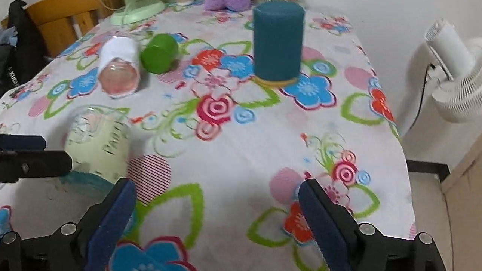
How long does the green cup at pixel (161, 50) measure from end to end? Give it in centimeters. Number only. 6.8
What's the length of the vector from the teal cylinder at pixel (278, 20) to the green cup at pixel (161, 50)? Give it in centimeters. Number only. 17.4
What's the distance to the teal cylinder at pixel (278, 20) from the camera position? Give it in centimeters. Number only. 23.5
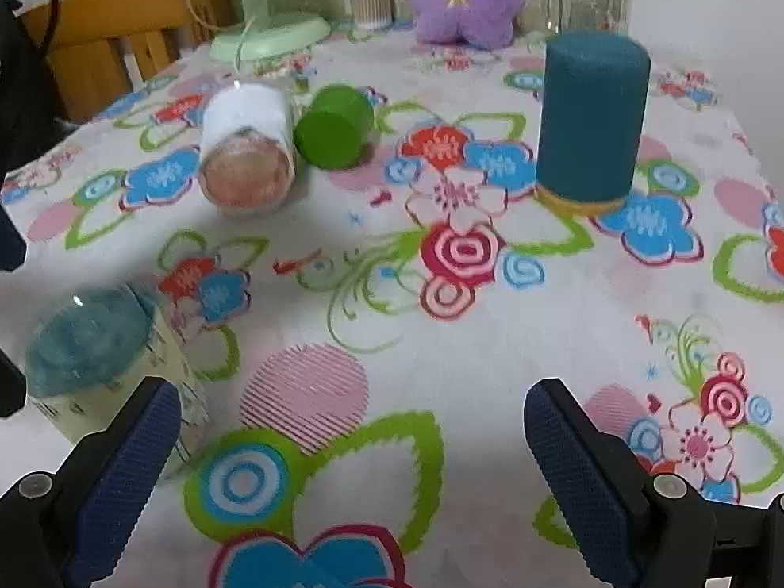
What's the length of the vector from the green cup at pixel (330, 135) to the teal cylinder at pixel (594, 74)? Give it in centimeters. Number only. 18.2
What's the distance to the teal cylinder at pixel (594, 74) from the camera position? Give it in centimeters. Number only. 22.5
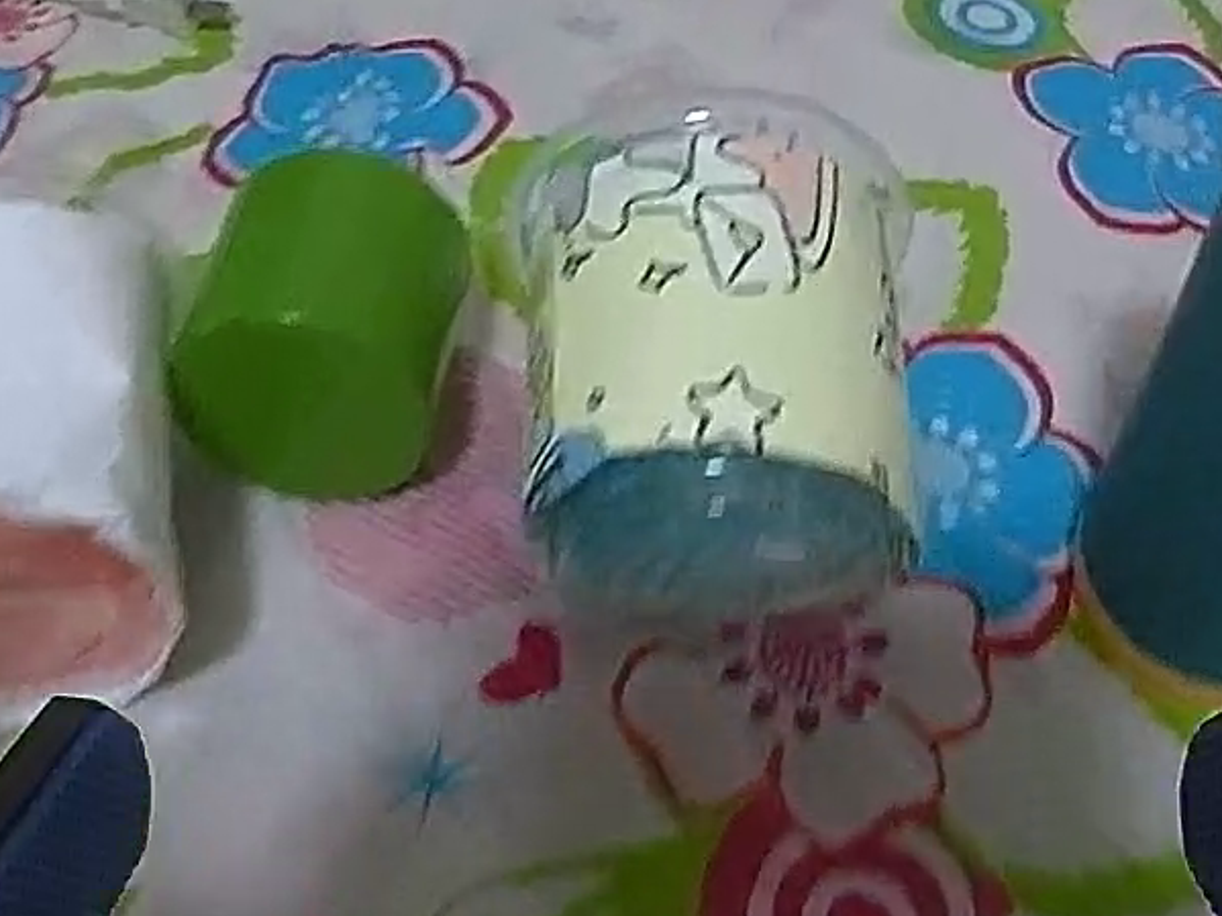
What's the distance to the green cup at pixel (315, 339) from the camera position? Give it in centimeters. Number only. 20.5
